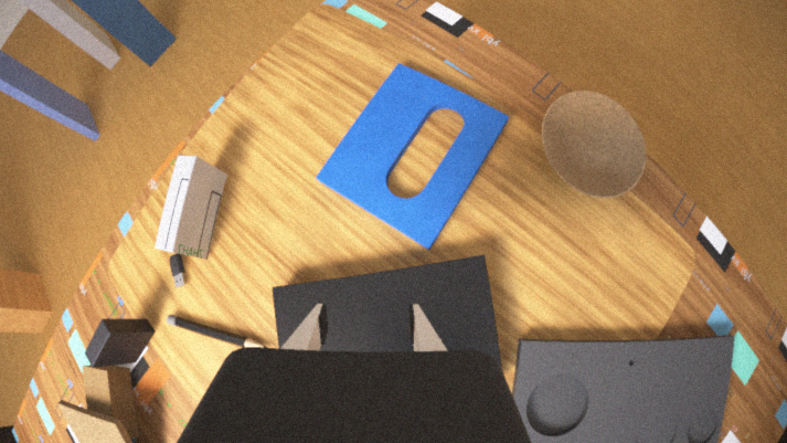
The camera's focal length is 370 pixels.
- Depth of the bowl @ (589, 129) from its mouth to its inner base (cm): 3.1
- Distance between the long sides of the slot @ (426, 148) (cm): 3.4
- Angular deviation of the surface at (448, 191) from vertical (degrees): 90
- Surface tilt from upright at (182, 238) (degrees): 0
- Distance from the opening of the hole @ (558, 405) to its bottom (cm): 0.8
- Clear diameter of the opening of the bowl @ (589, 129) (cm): 9.0
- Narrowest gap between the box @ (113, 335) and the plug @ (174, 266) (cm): 5.8
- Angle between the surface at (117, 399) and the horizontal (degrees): 90
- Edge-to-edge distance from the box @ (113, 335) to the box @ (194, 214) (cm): 9.1
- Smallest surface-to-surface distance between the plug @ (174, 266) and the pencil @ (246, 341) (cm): 2.8
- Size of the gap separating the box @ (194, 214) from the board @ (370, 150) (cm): 10.1
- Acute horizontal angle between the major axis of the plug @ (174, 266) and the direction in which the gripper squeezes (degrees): 69
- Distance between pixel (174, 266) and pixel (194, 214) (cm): 6.6
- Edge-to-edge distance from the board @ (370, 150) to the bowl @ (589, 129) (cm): 3.8
